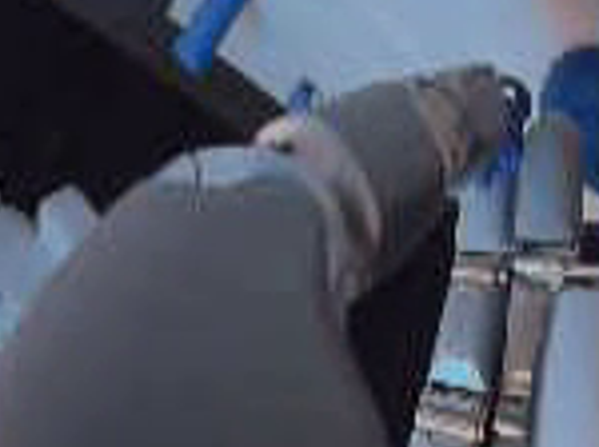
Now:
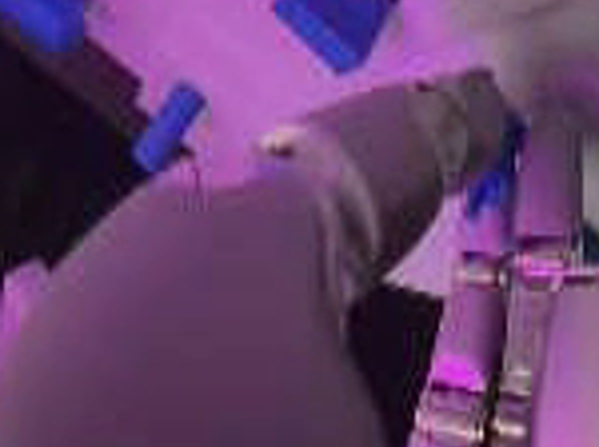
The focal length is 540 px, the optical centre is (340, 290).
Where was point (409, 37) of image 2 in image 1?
out of view
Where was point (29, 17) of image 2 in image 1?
out of view
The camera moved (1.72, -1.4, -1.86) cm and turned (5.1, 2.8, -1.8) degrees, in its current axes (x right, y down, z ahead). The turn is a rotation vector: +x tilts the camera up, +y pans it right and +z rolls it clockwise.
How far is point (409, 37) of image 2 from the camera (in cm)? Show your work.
In image 1: out of view, so can't triangulate
Depth ~ 12.3 cm
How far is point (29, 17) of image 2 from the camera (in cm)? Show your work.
In image 1: out of view, so can't triangulate
Depth ~ 23.1 cm
